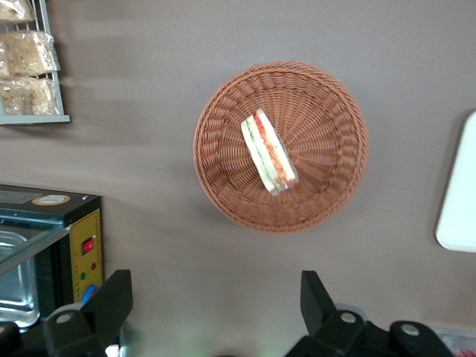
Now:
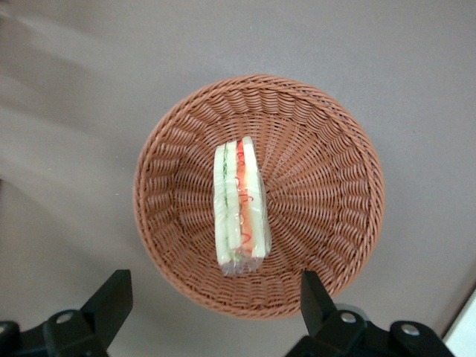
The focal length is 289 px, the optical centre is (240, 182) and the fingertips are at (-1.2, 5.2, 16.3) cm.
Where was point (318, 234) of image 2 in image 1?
[329, 160]
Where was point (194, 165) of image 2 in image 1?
[229, 141]
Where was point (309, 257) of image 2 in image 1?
[328, 179]
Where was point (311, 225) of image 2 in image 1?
[321, 156]
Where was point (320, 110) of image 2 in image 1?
[301, 75]
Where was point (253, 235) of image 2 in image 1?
[284, 168]
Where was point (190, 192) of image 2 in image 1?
[232, 160]
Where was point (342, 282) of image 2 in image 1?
[353, 186]
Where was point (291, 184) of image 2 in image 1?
[298, 131]
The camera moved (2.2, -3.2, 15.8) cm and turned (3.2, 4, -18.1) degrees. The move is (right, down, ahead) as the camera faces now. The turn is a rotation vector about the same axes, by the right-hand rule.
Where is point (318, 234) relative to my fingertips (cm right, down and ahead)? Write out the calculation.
In image 1: (329, 160)
Lens distortion: small
Corrected for the turn = (329, 160) rotated by (-3.2, -4, 18.1) degrees = (308, 201)
Parallax in y = 201 - 234 = -33 px
Pixels from centre = 201 - 182 = 19 px
Depth = (focal length · move down - pixels from centre · move ahead) / parallax = (289 · (-3.2) - 19 · 15.8) / (-33) = (-924.8 - 300.2) / (-33) = -1225 / (-33) = 37.1 cm
Right of the camera = (x - centre x) · depth / focal length = (318 - 240) · 37.1 / 289 = 10.0 cm
Down from the camera = (y - centre y) · depth / focal length = (234 - 182) · 37.1 / 289 = 6.7 cm
From the fingertips = (right, down, depth) - fingertips = (10.0, 6.7, 37.1) - (-1.2, 5.2, 16.3) = (11.2, 1.5, 20.8) cm
Between the fingers? no
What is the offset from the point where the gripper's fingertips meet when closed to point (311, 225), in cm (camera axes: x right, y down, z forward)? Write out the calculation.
In image 1: (321, 156)
Lens distortion: small
Corrected for the turn = (321, 156) rotated by (-3.2, -4, 18.1) degrees = (301, 195)
Parallax in y = 195 - 225 = -30 px
Pixels from centre = 195 - 182 = 13 px
Depth = (focal length · move down - pixels from centre · move ahead) / parallax = (289 · (-3.2) - 13 · 15.8) / (-30) = (-924.8 - 205.4) / (-30) = -1130.2 / (-30) = 37.7 cm
Right of the camera = (x - centre x) · depth / focal length = (311 - 240) · 37.7 / 289 = 9.3 cm
Down from the camera = (y - centre y) · depth / focal length = (225 - 182) · 37.7 / 289 = 5.6 cm
From the fingertips = (right, down, depth) - fingertips = (9.3, 5.6, 37.7) - (-1.2, 5.2, 16.3) = (10.5, 0.4, 21.4) cm
Between the fingers? no
